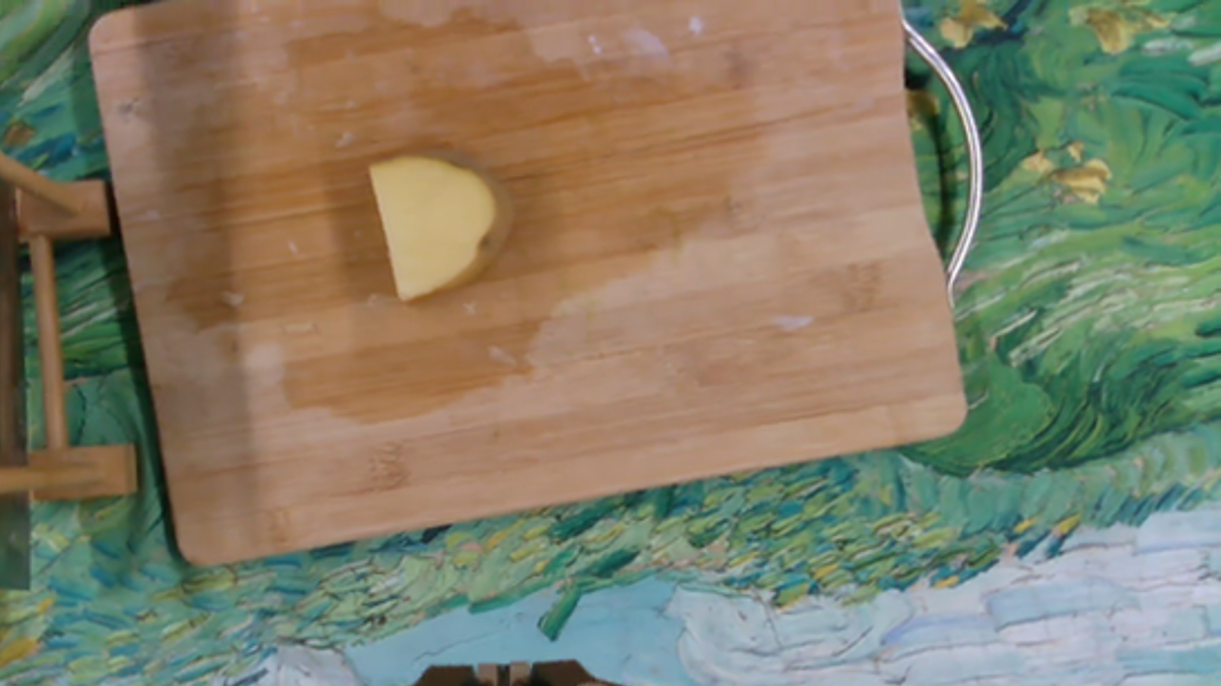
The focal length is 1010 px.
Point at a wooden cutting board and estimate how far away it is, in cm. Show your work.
Pixel: (696, 334)
Opposite edges: (134, 293), (912, 161)
Span in pixels = sqrt((912 - 134)**2 + (293 - 161)**2) = 789 px
Real span ~ 33.1 cm
Depth = focal length * real span / span in pixels = 1010 * 33.1 / 789 = 42.4 cm
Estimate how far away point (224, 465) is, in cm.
42.7
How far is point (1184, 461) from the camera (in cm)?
43.7
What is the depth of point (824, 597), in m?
0.44
